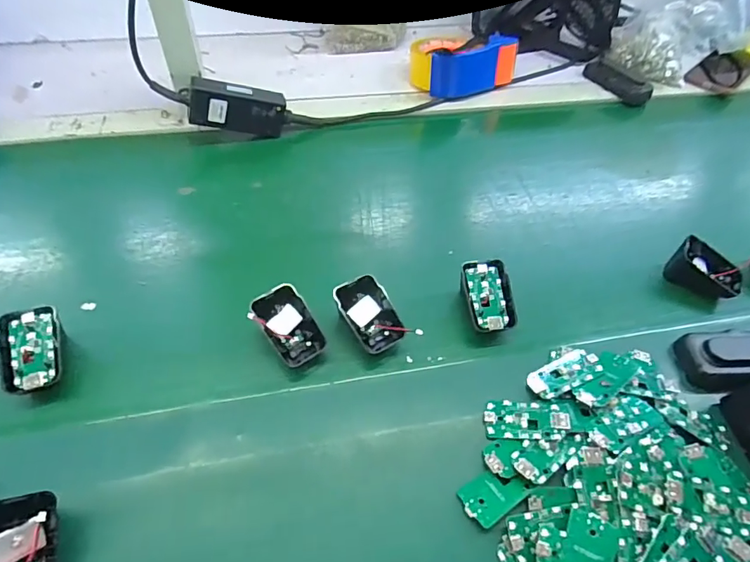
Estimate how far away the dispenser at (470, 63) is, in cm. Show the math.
Opposite edges: (410, 70), (515, 65)
Real size ≈ 15.7 cm
Size in pixels = √((515 − 410)² + (70 − 65)²) = 105 px
Focal length ≈ 470 px
Distance = focal length × real size ÷ size in pixels = 470 × 15.7 ÷ 105 = 70.3 cm
